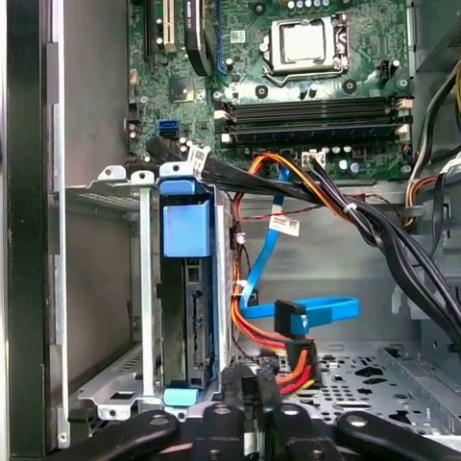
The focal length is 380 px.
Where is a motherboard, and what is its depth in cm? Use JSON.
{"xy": [303, 81], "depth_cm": 32.7}
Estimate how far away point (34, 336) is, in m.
0.182
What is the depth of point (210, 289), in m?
0.204
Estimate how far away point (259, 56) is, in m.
0.332
